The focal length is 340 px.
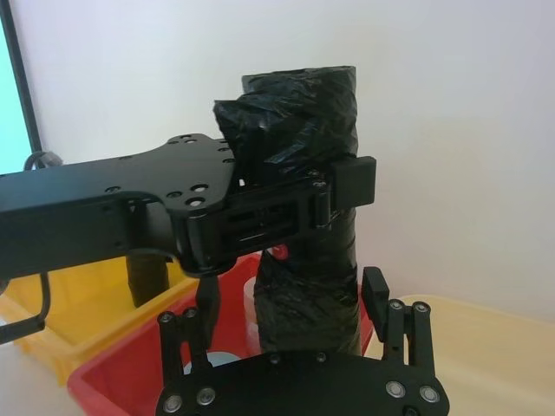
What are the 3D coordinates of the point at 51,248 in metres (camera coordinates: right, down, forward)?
(-0.074, 0.013, 0.109)

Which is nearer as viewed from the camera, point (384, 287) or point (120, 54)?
point (384, 287)

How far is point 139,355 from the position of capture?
297 mm

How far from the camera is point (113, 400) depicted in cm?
27.9

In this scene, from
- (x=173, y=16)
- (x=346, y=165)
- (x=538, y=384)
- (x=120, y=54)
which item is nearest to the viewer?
(x=346, y=165)

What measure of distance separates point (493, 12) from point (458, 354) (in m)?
0.32

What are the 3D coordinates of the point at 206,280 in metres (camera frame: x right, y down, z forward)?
(-0.035, 0.034, 0.163)

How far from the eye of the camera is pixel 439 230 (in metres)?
0.36

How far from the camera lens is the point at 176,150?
151 millimetres

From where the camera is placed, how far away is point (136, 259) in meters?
0.40

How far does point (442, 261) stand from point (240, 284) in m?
0.23

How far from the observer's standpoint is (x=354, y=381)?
0.10 metres

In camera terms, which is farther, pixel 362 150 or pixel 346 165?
pixel 362 150

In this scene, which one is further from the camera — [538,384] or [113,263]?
[113,263]

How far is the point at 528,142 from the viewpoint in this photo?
0.30 meters

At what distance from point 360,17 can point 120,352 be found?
1.259ft

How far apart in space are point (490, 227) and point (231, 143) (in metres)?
0.31

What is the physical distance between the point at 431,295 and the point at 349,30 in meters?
0.30

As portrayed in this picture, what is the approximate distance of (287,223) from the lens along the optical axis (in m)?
0.12

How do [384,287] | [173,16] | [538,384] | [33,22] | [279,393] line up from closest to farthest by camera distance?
1. [279,393]
2. [384,287]
3. [538,384]
4. [173,16]
5. [33,22]

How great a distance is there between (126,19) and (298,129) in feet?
1.70

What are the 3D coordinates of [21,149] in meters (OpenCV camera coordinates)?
(-0.626, -0.143, 0.819)

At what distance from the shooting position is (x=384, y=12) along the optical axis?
329 millimetres
